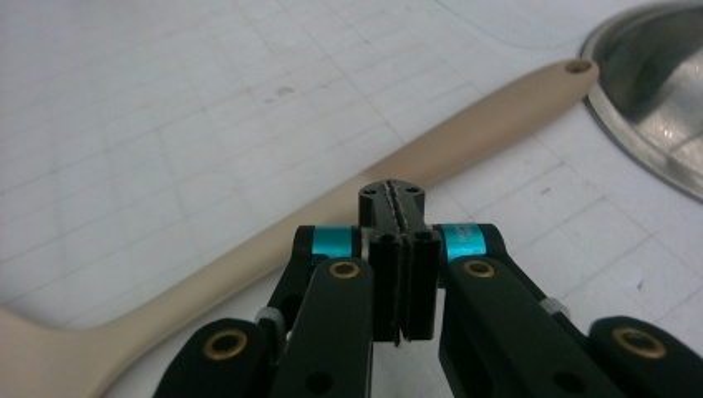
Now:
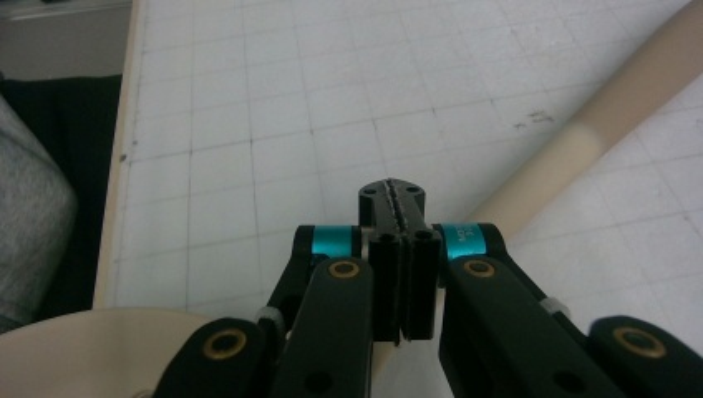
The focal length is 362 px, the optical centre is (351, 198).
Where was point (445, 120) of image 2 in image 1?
[213, 112]
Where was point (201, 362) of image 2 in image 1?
on the gripper
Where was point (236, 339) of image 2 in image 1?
on the gripper
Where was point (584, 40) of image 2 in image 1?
[315, 34]
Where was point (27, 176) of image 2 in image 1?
out of view
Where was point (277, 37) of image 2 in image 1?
[78, 93]
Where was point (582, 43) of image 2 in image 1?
[314, 36]
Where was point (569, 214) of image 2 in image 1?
[306, 146]
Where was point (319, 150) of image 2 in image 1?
[114, 161]
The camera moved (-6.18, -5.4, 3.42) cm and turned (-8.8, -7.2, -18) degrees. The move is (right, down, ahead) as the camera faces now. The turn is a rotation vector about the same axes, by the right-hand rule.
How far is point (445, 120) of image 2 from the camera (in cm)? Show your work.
In image 1: (213, 112)
Lens distortion: small
Without the rotation = (213, 112) rotated by (8.8, 7.2, 18) degrees = (298, 22)
Disparity in x = 298 - 445 = -147 px
Pixels from centre = 298 - 351 = -53 px
Depth = (focal length * move right - pixels from centre * move ahead) / disparity = (362 * (-6.18) - (-53) * 3.42) / (-147) = (-2237.16 - (-181.26)) / (-147) = -2055.9 / (-147) = 14.0 cm
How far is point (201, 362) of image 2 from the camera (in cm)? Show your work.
In image 1: it moves with the camera, so can't triangulate
Depth ≈ 4.9 cm
